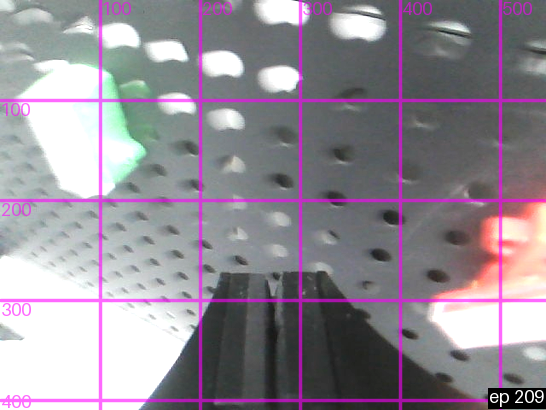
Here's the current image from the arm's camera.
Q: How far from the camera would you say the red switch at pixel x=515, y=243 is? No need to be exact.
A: roughly 11 cm
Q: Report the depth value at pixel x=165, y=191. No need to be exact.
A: roughly 17 cm
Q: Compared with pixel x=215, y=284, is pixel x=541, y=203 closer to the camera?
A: yep
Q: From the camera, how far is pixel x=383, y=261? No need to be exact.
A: roughly 14 cm
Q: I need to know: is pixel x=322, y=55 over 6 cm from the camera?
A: yep
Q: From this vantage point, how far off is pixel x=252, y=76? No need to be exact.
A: roughly 11 cm
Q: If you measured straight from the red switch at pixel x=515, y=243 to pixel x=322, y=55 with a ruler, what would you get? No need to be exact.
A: roughly 7 cm
